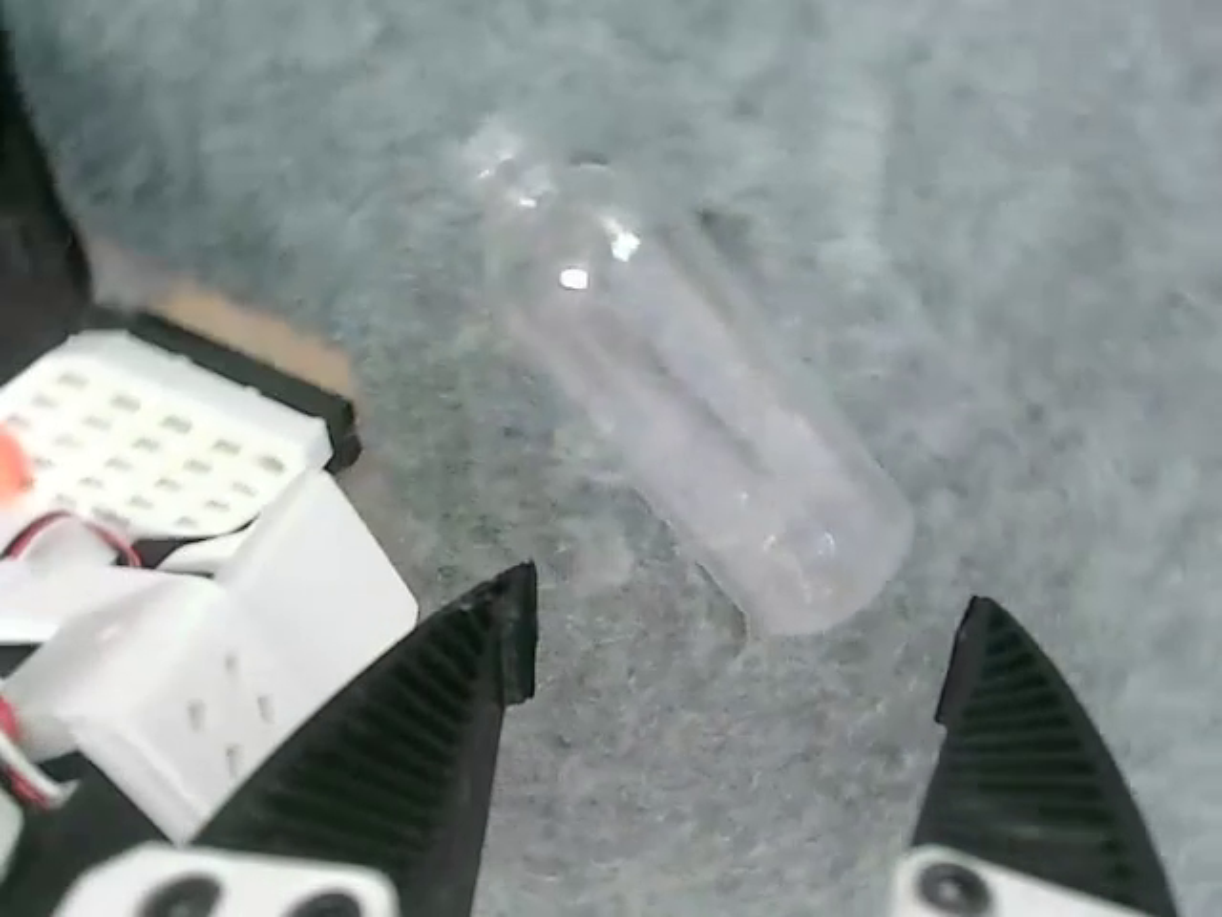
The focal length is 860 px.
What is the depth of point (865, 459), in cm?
20.3
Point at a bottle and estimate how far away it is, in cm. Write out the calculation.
Pixel: (617, 300)
Endpoints: (477, 134), (868, 601)
Span in the image = √((868 − 477)² + (601 − 134)²) = 609 px
Real span ≈ 14.5 cm
Depth = focal length × real span ÷ span in the image = 860 × 14.5 ÷ 609 = 20.5 cm
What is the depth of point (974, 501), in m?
0.208
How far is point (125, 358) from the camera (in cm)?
18.7
